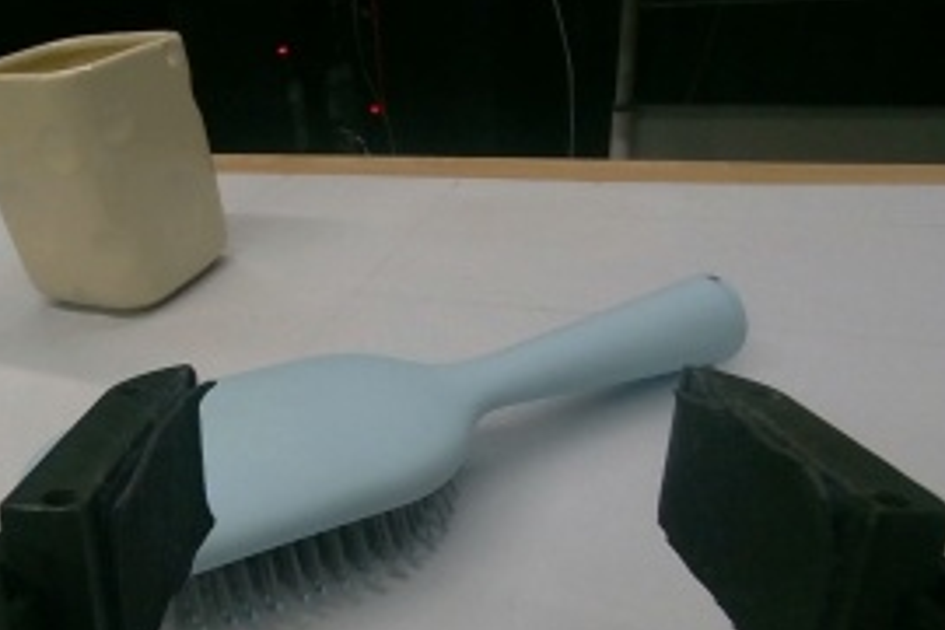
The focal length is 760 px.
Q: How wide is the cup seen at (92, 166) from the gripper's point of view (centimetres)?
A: About 9 centimetres
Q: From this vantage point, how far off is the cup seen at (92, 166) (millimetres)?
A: About 305 millimetres
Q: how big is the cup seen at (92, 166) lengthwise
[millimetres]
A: About 131 millimetres
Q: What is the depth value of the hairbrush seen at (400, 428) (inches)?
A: About 8 inches
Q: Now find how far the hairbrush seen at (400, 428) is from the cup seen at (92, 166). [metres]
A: About 0.19 metres
